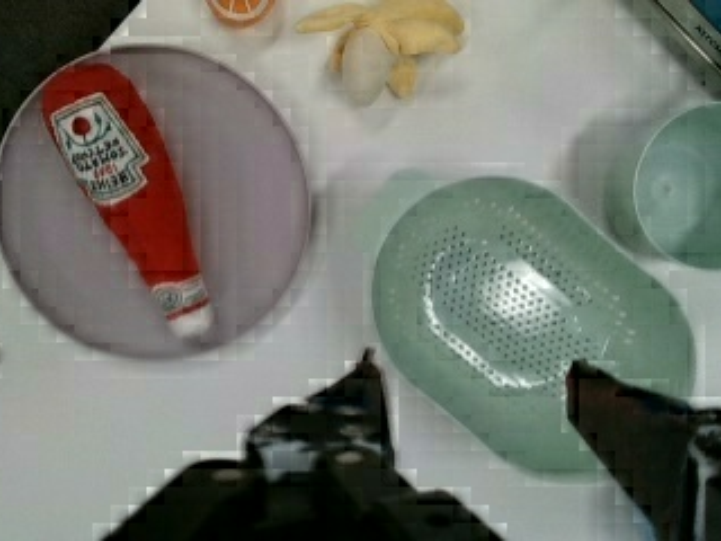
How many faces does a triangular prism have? Five faces
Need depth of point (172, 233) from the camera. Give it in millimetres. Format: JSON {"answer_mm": 504}
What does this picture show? It shows a black gripper over a white tabletop that holds a round plate with a toy ketchup bottle, a pale green strainer, a green cup or bowl and a few other items.
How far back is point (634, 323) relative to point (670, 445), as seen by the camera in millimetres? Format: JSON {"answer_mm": 390}
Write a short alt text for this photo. A robot gripper above a white surface with a plush ketchup bottle on a plate and a green strainer.
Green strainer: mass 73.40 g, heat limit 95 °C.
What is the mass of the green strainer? The green strainer has a mass of 73.40 g.
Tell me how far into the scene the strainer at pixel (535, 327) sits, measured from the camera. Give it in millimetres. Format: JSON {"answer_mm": 542}
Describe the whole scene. A black two-fingered gripper reaches in from the bottom over a white surface. On the left, a red plush ketchup bottle lies on a round greyish-purple plate, and on the right is an oval pale green strainer with a round green container beyond it. Along the top are a piece of ginger-like root, part of an orange citrus-patterned item and the corner of a blue and silver object.
